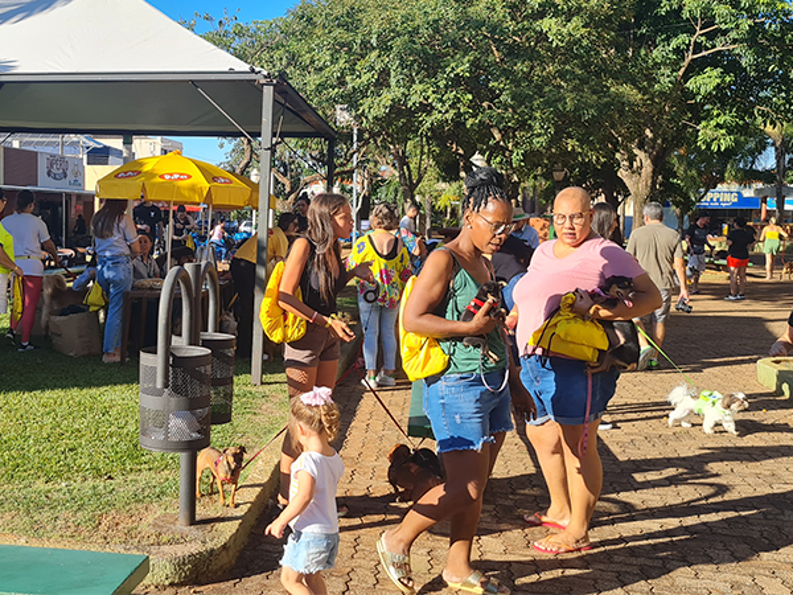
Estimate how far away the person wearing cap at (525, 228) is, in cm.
697.3
